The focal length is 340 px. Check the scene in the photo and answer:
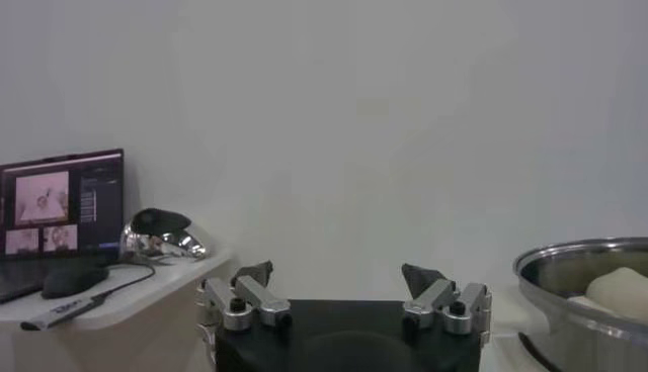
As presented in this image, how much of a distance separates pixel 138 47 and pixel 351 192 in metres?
0.66

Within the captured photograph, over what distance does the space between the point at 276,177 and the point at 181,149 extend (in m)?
0.26

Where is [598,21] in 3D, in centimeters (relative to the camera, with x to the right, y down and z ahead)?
(51.4, -31.8, 62.0)

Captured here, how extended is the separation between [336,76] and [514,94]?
1.178ft

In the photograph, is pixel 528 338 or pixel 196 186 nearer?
pixel 528 338

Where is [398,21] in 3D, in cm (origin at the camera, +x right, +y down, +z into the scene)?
(15.6, -35.6, 69.6)

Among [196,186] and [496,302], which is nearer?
[496,302]

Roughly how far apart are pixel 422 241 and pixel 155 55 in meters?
0.78

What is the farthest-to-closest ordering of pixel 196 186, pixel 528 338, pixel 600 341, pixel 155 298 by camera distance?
pixel 196 186
pixel 155 298
pixel 528 338
pixel 600 341

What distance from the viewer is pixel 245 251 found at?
0.77 m

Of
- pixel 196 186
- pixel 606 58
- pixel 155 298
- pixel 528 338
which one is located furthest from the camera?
pixel 196 186

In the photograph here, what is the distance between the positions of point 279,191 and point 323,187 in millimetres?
101

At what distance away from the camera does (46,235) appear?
0.86m

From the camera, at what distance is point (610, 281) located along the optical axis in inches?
15.32

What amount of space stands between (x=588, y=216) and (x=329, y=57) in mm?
601

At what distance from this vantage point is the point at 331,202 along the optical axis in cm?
72.5

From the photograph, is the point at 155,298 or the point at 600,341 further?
the point at 155,298

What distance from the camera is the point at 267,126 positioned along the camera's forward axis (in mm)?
759

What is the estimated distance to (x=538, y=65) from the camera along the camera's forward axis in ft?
2.10

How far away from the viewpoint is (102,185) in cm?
83.2

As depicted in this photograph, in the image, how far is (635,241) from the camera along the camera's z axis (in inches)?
16.53

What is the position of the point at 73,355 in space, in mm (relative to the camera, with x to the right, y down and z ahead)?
(-681, 445, 899)

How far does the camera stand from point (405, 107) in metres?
0.69
